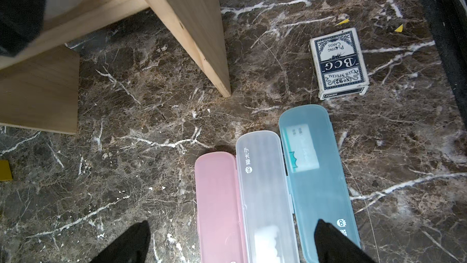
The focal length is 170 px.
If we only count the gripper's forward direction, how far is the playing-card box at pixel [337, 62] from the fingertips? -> 22.1 cm.
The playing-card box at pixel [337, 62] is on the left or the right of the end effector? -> Right.
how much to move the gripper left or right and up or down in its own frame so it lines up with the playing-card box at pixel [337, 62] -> 16.4 cm to the right / 5.8 cm up.
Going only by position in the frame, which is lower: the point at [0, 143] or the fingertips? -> The fingertips.
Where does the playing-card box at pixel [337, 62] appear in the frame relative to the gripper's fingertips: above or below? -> Above.
